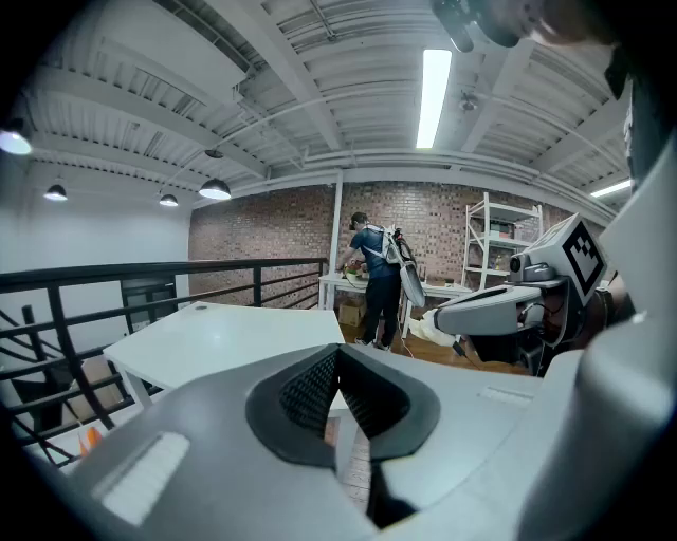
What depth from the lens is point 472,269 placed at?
1980 mm

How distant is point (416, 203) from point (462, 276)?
1.434m

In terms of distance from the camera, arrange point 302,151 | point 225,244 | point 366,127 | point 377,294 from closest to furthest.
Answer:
1. point 377,294
2. point 366,127
3. point 302,151
4. point 225,244

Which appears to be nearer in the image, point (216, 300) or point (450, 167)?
point (450, 167)

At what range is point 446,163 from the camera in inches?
77.93

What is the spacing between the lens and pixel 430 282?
6.496ft

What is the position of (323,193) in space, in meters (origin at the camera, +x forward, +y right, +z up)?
(2.933, -0.353, 1.477)

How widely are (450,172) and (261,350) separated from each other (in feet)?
11.119

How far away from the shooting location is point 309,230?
3.052 meters

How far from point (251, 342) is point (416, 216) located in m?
2.771

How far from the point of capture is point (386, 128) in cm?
196.2

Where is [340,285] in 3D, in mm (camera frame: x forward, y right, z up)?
(2043, -16, -210)

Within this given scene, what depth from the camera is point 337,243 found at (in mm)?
2859

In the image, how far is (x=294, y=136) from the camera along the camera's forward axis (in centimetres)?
219.0

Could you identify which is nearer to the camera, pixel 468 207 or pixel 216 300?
pixel 468 207

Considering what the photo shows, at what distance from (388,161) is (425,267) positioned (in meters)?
1.839

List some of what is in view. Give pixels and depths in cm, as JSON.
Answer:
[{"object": "person", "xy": [374, 280], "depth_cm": 165.5}]

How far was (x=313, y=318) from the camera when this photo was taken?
733mm
